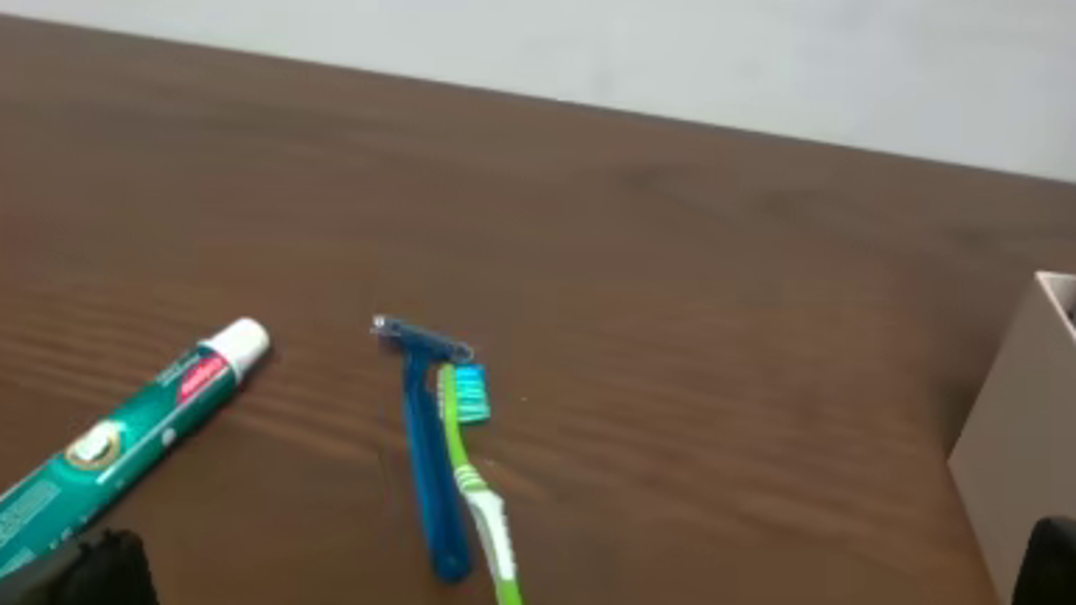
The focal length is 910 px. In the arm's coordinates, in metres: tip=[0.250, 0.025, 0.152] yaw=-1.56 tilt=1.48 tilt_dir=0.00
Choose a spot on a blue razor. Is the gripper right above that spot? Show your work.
Blue razor: at (424, 446)
Where the gripper would land: below the image
Error right in the image ≈ -0.030 m
Error up in the image ≈ 0.178 m
Image right, in the arm's axes = (cos(yaw), sin(yaw)) = (cos(-1.56), sin(-1.56)) = (0.011, -1.000)
Image up, in the arm's axes = (-sin(yaw), cos(yaw)) = (1.000, 0.011)
Move = error right × image right + error up × image up = -0.030 × (0.011, -1.000) + 0.178 × (1.000, 0.011) = (0.178, 0.032) m
Target = tip + move = (0.250, 0.025) + (0.178, 0.032) = (0.428, 0.057) m
Distance to move = √(0.178² + 0.032²) = 0.181 m
Lined up (within 0.02 m)? 0.181 ≥ 0.02, so no
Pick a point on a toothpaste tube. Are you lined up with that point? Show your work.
Toothpaste tube: at (85, 477)
Where the gripper would land: below the image
Error right in the image ≈ -0.134 m
Error up in the image ≈ 0.144 m
Image right, in the arm's axes = (cos(yaw), sin(yaw)) = (cos(-1.56), sin(-1.56)) = (0.011, -1.000)
Image up, in the arm's axes = (-sin(yaw), cos(yaw)) = (1.000, 0.011)
Move = error right × image right + error up × image up = -0.134 × (0.011, -1.000) + 0.144 × (1.000, 0.011) = (0.143, 0.136) m
Target = tip + move = (0.250, 0.025) + (0.143, 0.136) = (0.393, 0.161) m
Distance to move = √(0.143² + 0.136²) = 0.197 m
Lined up (within 0.02 m)? 0.197 ≥ 0.02, so no
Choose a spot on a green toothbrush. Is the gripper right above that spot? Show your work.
Green toothbrush: at (505, 586)
Where the gripper would land: below the image
Error right in the image ≈ 0.002 m
Error up in the image ≈ 0.120 m
Image right, in the arm's axes = (cos(yaw), sin(yaw)) = (cos(-1.56), sin(-1.56)) = (0.011, -1.000)
Image up, in the arm's axes = (-sin(yaw), cos(yaw)) = (1.000, 0.011)
Move = error right × image right + error up × image up = 0.002 × (0.011, -1.000) + 0.120 × (1.000, 0.011) = (0.120, -0.001) m
Target = tip + move = (0.250, 0.025) + (0.120, -0.001) = (0.370, 0.024) m
Distance to move = √(0.120² + (-0.001)²) = 0.120 m
Lined up (within 0.02 m)? 0.120 ≥ 0.02, so no
